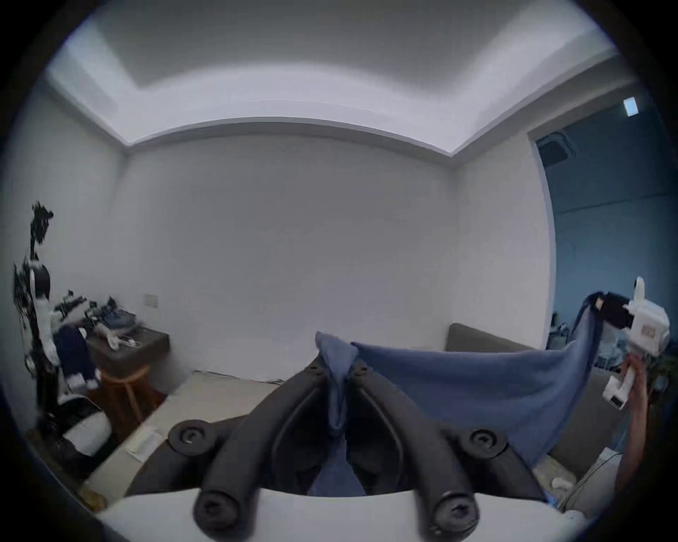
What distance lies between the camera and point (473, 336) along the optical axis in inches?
45.63

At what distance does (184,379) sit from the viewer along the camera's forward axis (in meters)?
1.174

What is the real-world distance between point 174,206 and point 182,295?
695 mm

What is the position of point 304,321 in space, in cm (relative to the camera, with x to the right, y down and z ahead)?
(-23.5, 33.6, 131.5)

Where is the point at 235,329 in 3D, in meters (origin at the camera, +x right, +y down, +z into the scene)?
(-0.726, 0.402, 1.247)

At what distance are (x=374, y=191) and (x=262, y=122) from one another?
982 mm

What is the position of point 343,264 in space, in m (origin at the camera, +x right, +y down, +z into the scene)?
(0.027, -0.050, 1.348)

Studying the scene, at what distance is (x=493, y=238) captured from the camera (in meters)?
1.113

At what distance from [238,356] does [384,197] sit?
1.578 metres

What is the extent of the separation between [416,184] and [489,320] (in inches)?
45.52

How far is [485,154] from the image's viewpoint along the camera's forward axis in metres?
1.094

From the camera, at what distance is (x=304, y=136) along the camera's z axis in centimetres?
130.1

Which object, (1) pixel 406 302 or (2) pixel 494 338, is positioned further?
(1) pixel 406 302

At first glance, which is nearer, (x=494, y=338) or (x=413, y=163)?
(x=494, y=338)

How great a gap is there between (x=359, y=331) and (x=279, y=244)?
81.2 cm

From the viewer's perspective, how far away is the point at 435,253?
1.446 m

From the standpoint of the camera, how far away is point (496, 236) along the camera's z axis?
108.5 centimetres

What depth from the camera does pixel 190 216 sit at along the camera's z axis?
1.183 meters

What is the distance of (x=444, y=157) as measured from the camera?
1.349 m

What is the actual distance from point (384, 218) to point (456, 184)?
2.688 ft
